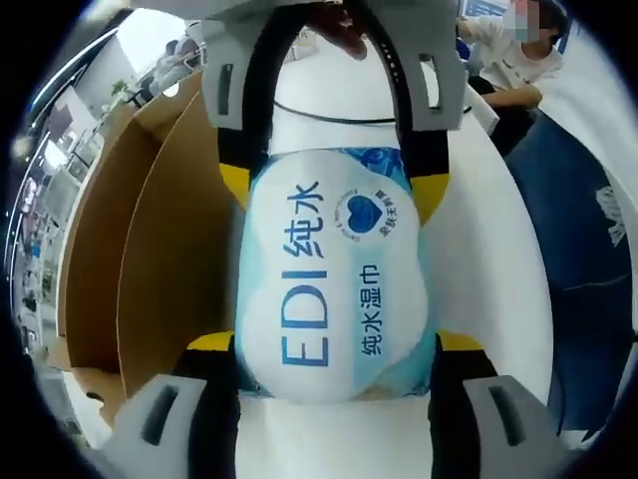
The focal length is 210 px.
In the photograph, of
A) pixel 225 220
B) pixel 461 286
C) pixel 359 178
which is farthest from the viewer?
pixel 225 220

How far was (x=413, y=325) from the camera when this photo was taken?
73mm

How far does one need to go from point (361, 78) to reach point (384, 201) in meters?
0.259

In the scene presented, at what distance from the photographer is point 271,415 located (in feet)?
0.350

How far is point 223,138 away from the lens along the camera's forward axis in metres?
0.095

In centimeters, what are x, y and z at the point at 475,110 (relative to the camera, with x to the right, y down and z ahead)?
(27.7, -25.5, 27.2)

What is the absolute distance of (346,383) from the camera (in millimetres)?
64

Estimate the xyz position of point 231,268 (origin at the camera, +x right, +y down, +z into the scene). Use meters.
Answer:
(-0.076, 0.020, 0.149)

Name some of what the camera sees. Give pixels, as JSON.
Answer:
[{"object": "open shoe box", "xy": [150, 269]}]

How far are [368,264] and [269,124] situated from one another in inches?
3.61

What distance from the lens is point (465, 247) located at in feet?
0.448

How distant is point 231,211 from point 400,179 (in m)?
0.136

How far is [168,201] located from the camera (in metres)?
0.090

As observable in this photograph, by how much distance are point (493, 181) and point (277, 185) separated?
0.650ft

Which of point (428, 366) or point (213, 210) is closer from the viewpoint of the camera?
point (428, 366)

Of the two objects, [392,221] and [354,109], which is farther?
[354,109]

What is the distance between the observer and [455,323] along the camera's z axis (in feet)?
0.390

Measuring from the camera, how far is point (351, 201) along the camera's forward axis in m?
0.089
